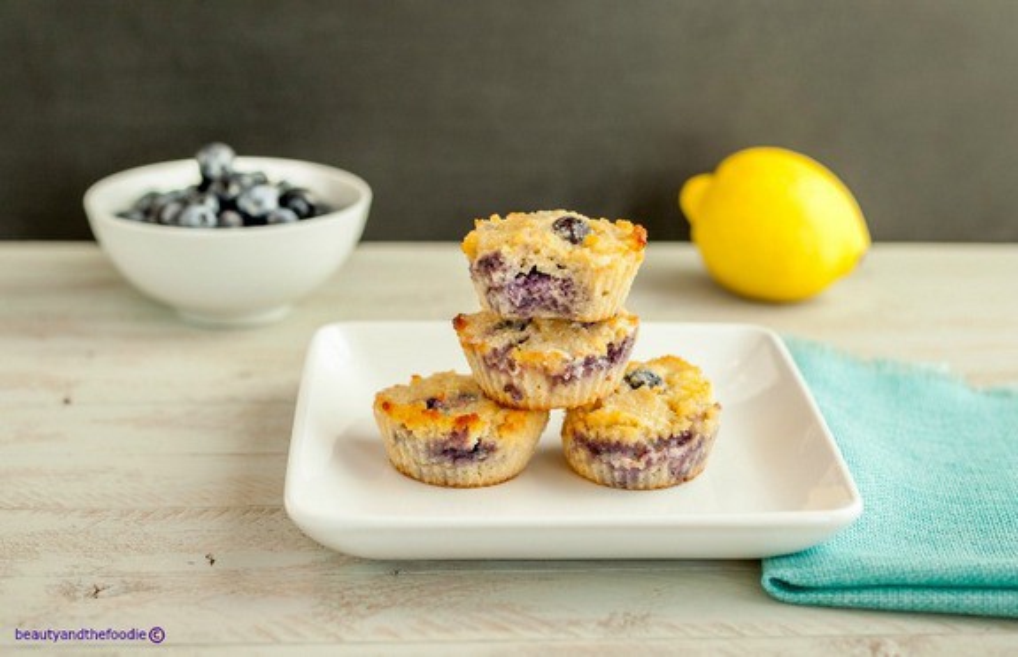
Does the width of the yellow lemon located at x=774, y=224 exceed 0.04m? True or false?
True.
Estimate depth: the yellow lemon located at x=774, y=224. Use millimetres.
~935mm.
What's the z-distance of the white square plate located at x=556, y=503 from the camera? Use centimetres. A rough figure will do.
~73cm.
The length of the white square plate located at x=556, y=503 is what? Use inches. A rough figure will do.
~8in.
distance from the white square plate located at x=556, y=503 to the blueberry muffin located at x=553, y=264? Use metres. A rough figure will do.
~0.09m.
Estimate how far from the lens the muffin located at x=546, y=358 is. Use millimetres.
~721mm.
